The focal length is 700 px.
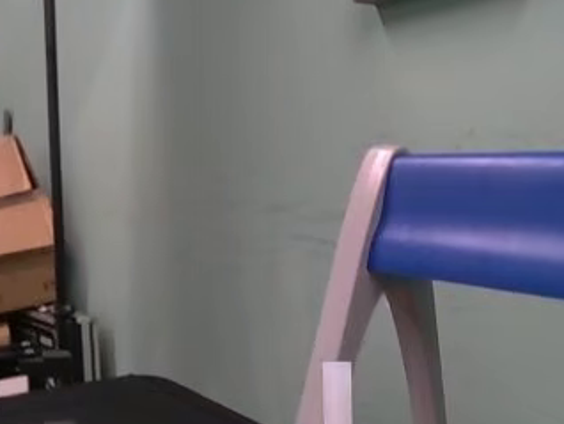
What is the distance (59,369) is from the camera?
1.566ft

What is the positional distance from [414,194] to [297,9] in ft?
2.524

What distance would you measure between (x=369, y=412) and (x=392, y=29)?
529 mm

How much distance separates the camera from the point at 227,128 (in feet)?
4.165

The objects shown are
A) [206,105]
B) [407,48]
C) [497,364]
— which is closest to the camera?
[497,364]

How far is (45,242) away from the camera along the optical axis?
1.856 metres

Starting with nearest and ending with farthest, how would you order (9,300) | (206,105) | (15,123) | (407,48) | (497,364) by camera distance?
(497,364) < (407,48) < (206,105) < (9,300) < (15,123)

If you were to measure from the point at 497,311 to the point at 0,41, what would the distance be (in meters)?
2.194

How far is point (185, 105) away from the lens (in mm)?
1389

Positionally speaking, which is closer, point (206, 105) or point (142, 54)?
point (206, 105)

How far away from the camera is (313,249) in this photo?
1.085 meters

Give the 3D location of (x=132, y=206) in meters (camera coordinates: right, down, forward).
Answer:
(-0.346, -0.011, 1.631)

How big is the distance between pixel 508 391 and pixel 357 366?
0.266m

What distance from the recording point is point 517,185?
32.8 cm

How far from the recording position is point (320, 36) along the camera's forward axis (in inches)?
41.08

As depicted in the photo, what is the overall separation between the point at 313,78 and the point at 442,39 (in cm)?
25.5

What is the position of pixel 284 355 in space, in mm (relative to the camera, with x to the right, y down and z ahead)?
(5, 241, 1159)

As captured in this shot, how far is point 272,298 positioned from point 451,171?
84.4 centimetres

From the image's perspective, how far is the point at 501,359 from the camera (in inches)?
31.36

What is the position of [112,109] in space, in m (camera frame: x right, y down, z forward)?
(-0.401, -0.242, 1.690)

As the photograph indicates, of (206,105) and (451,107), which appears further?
(206,105)

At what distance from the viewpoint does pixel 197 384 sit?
1416mm
